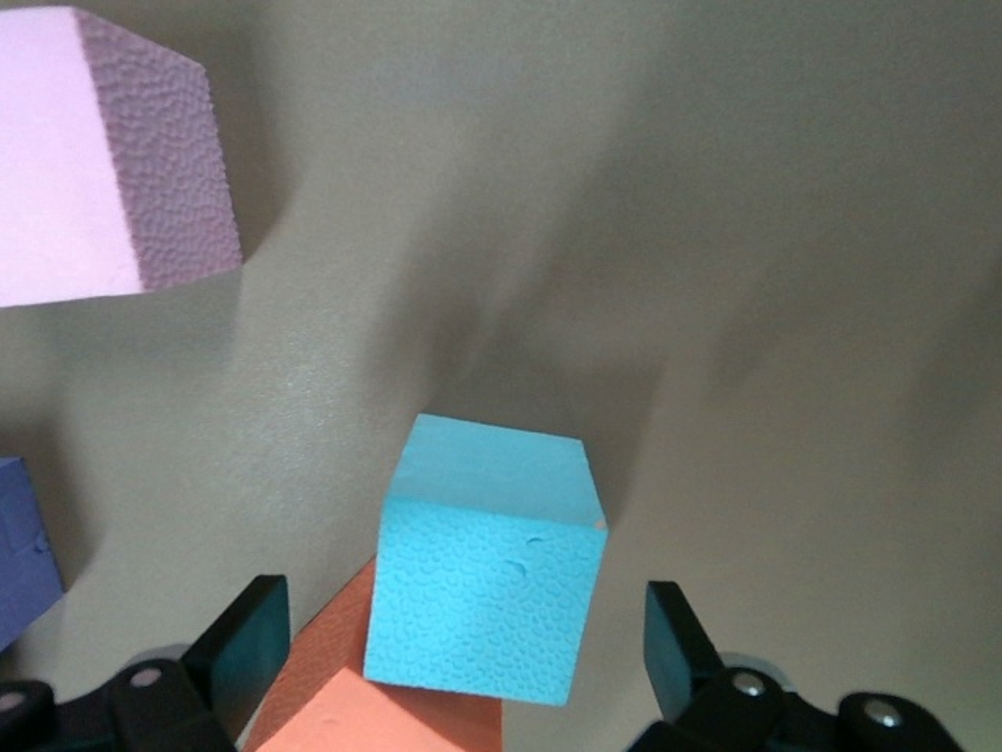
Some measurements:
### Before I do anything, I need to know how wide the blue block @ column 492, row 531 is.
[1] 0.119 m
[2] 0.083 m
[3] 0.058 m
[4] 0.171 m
[3] 0.058 m

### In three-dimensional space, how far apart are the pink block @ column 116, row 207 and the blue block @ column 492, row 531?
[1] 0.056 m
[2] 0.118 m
[2] 0.118 m

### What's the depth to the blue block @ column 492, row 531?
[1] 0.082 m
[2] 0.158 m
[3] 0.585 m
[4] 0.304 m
[2] 0.158 m

